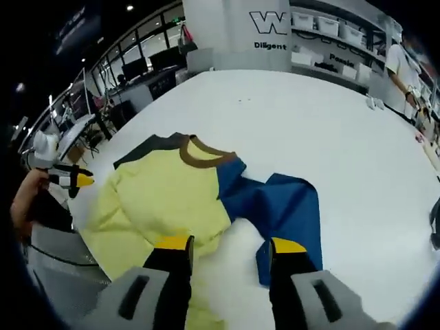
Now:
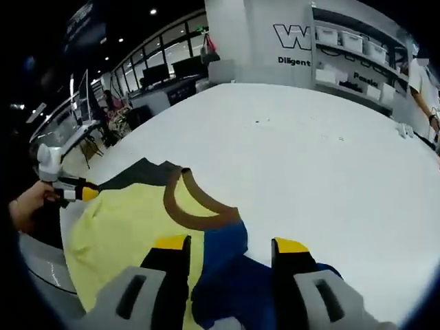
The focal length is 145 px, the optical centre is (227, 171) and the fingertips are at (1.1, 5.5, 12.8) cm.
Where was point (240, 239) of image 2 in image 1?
[240, 167]
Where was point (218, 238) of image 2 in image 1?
[226, 169]
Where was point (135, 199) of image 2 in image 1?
[154, 162]
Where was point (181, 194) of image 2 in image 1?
[193, 151]
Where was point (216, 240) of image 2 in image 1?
[224, 171]
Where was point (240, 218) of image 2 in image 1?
[237, 157]
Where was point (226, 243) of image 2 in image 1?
[231, 171]
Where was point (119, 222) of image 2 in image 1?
[144, 180]
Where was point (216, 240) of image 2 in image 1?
[224, 170]
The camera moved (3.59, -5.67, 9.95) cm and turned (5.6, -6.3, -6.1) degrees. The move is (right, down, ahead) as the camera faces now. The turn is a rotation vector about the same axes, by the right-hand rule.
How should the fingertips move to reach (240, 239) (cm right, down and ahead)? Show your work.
Match in image 1: (240, 167)
Lens distortion: too large to triangulate
Estimated depth: about 15.3 cm
Right of the camera: about 1.4 cm
Down from the camera: about 7.7 cm
Offset = (right, down, depth) - fingertips = (1.4, 7.7, 15.3) - (1.1, 5.5, 12.8) = (0.3, 2.2, 2.5) cm
Between the fingers? no
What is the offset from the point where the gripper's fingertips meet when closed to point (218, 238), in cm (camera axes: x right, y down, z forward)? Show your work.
Match in image 1: (226, 169)
Lens distortion: too large to triangulate
Estimated depth: about 15.7 cm
Right of the camera: about -1.0 cm
Down from the camera: about 7.8 cm
Offset = (right, down, depth) - fingertips = (-1.0, 7.8, 15.7) - (1.1, 5.5, 12.8) = (-2.1, 2.3, 2.9) cm
Between the fingers? no
